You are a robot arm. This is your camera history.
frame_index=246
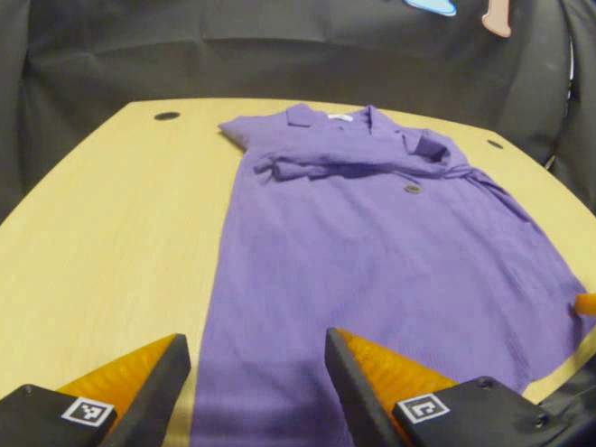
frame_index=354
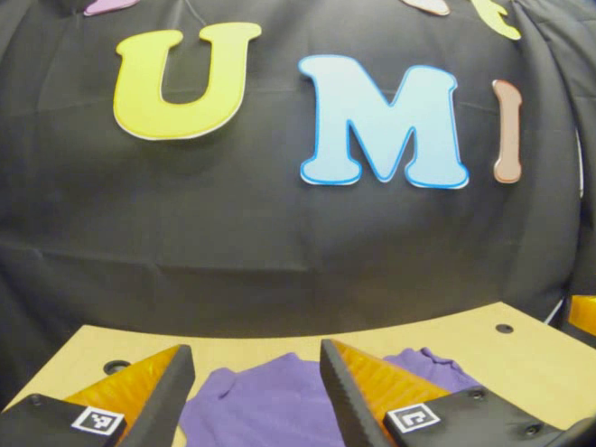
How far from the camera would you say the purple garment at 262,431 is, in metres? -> About 0.293 m.
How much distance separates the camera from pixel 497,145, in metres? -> About 0.611 m.
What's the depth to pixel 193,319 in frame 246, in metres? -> I'd estimate 0.204 m.
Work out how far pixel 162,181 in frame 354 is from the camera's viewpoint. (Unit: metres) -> That's 0.528 m.
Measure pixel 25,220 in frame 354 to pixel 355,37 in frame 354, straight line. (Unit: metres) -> roughly 0.947 m
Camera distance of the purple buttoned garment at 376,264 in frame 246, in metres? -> The camera is 0.268 m from the purple buttoned garment at 376,264 in frame 246.
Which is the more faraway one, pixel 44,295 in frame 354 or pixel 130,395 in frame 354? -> Farther: pixel 44,295 in frame 354
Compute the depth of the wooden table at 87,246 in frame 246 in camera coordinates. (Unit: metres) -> The wooden table at 87,246 in frame 246 sits about 0.242 m away.
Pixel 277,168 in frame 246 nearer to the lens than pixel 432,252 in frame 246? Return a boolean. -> False
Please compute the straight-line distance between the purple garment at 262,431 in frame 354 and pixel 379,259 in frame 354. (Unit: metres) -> Straight line: 0.453 m.
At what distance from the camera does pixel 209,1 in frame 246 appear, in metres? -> I'd estimate 0.503 m.
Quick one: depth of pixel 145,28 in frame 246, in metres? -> Looks like 0.529 m.
